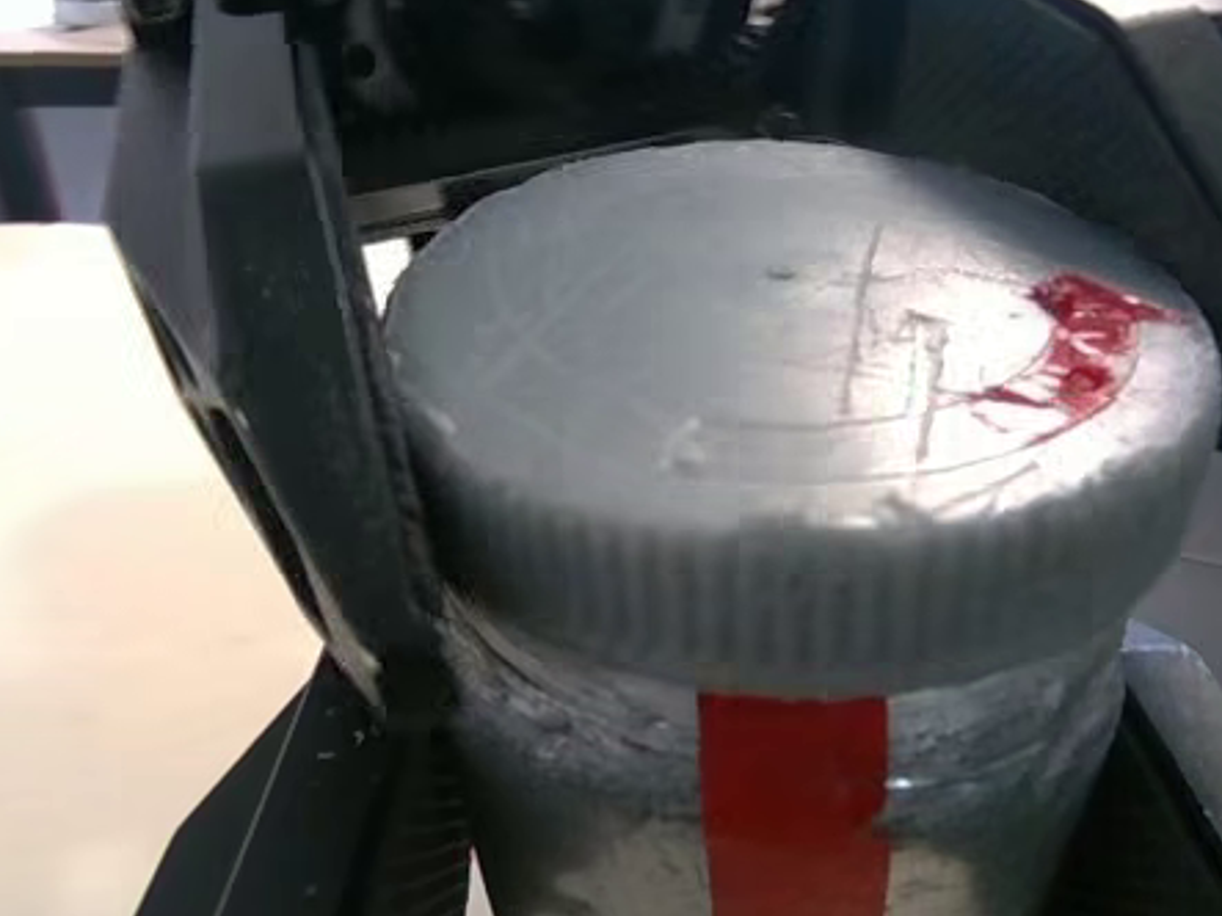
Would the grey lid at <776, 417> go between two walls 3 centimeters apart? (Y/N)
N

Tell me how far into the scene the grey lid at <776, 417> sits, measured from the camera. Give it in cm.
~5.5 centimeters

